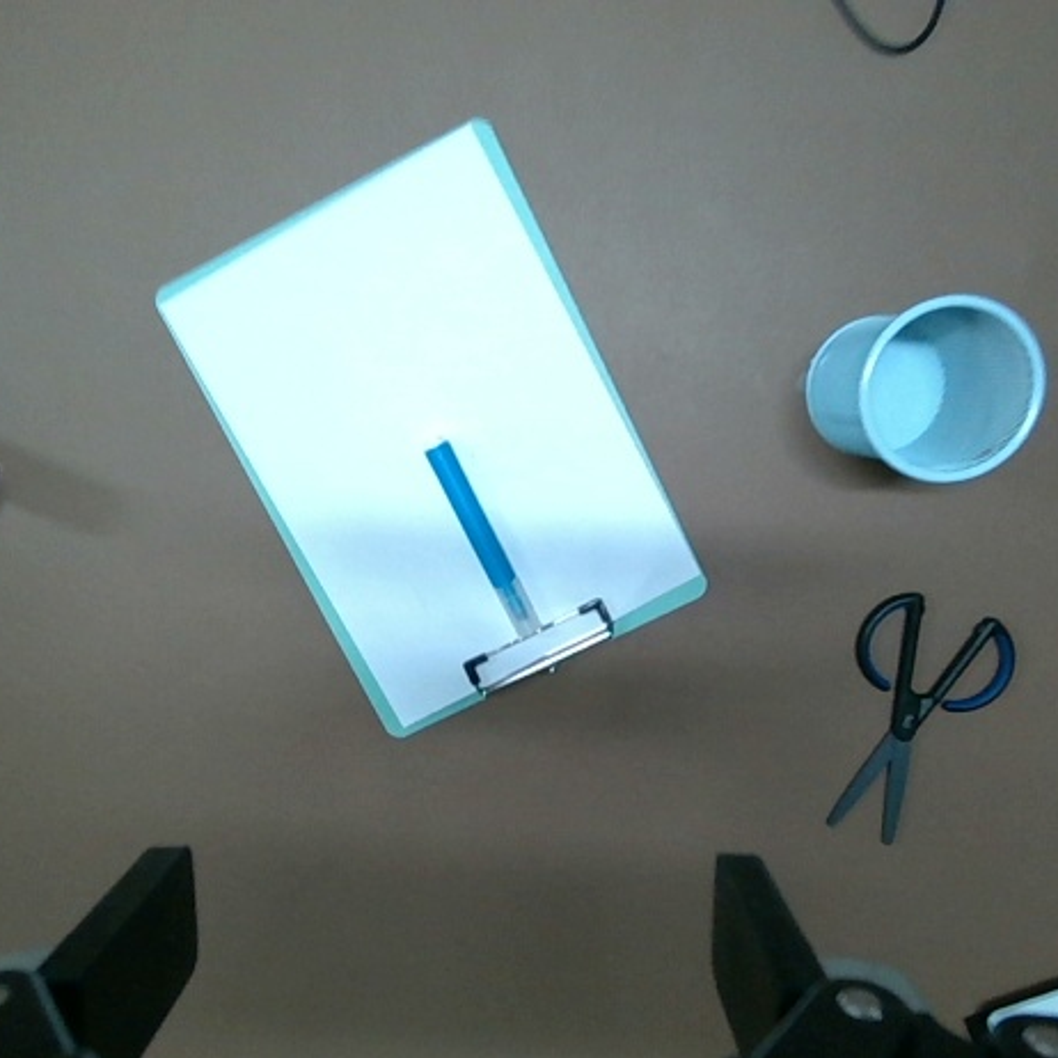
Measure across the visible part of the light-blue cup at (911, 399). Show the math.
Actual size ≈ 11.7 cm
Edge pixels: (815, 426), (1042, 364)
Size in pixels = √((1042 - 815)² + (426 - 364)²) = 235 px
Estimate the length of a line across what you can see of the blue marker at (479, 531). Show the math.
Actual size ≈ 12.9 cm
Edge pixels: (436, 447), (532, 635)
Size in pixels = √((532 - 436)² + (635 - 447)²) = 211 px
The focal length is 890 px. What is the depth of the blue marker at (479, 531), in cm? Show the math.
Depth = focal length · actual size / size in pixels = 890 · 12.9 / 211 = 54.4 cm
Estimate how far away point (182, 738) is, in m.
0.571
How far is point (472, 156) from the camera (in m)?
0.507
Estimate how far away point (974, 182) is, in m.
0.503
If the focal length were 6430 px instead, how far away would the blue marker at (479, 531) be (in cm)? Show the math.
Depth = focal length · actual size / size in pixels = 6430 · 12.9 / 211 = 393.1 cm
